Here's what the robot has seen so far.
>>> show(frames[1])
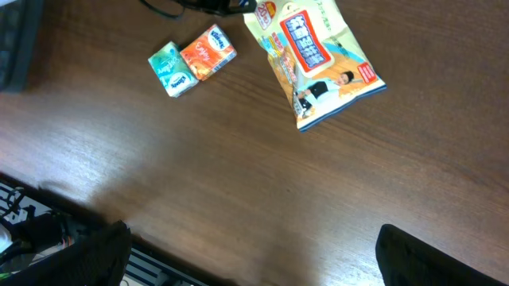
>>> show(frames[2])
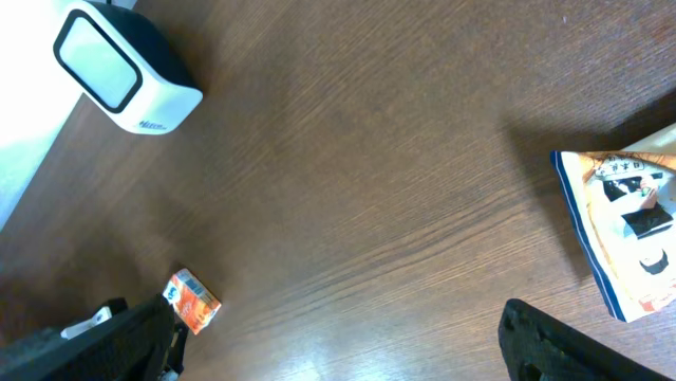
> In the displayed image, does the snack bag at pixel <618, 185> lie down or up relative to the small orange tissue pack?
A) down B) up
B
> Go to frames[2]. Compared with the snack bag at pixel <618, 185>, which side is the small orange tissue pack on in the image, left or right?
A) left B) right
A
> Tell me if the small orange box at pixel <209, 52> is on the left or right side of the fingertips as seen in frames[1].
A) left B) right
A
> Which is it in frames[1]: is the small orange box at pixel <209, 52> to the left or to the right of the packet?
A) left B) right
A
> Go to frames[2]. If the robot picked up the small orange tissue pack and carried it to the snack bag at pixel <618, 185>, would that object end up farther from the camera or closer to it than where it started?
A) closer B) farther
A
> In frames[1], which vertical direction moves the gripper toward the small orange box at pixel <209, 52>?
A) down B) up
B
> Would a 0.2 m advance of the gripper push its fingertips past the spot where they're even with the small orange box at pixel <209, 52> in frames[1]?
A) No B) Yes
A
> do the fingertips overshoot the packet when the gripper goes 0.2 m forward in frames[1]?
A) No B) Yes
A
